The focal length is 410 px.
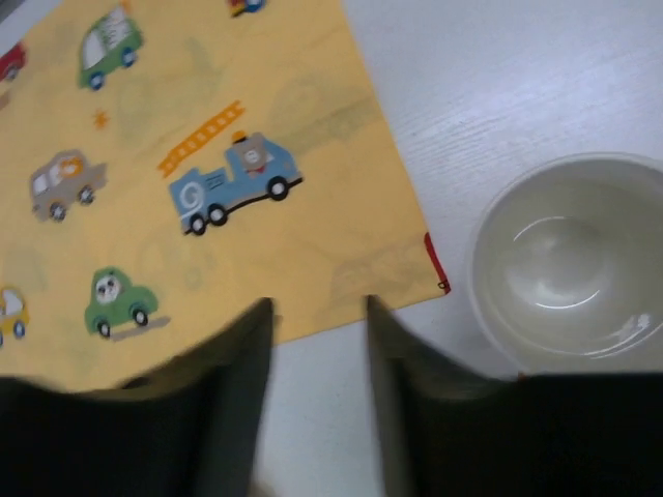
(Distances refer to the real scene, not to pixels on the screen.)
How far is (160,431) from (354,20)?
0.923 ft

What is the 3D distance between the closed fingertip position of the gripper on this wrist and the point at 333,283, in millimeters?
128

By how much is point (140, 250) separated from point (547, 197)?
0.31 metres

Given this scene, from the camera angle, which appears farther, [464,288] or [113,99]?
[113,99]

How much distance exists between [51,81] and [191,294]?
25.4 cm

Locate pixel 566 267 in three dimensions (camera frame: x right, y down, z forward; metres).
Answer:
(0.129, 0.009, 0.226)

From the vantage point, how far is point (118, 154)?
1.146 ft

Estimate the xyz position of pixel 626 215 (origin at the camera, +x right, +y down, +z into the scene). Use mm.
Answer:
(153, -19, 212)

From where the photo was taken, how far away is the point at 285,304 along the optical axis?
292 millimetres

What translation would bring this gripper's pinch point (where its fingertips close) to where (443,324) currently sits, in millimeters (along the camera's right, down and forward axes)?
(73, 26, 102)

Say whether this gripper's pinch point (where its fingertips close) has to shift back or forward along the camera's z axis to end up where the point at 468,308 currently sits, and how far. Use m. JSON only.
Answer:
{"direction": "forward", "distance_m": 0.097}

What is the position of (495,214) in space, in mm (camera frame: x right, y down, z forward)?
(95, -21, 238)

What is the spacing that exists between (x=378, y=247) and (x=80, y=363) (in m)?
0.30

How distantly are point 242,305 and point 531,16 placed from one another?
0.859 ft

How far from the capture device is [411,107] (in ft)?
0.84

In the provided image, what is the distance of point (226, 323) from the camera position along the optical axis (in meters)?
0.31

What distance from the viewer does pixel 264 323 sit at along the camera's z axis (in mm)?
123

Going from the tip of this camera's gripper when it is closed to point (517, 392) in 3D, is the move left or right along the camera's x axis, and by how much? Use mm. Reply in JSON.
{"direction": "right", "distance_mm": 20}

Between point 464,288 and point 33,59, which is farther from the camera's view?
point 33,59

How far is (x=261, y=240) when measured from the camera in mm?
298

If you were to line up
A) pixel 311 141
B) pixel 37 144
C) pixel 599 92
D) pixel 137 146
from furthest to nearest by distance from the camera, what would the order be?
pixel 37 144
pixel 137 146
pixel 311 141
pixel 599 92

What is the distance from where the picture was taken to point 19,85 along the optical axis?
15.69 inches

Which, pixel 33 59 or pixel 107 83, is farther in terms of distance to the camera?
pixel 33 59

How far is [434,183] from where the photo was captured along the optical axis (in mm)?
252

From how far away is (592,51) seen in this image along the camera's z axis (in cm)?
21.9

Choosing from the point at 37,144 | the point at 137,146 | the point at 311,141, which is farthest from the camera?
the point at 37,144

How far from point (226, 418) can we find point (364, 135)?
22.0 cm
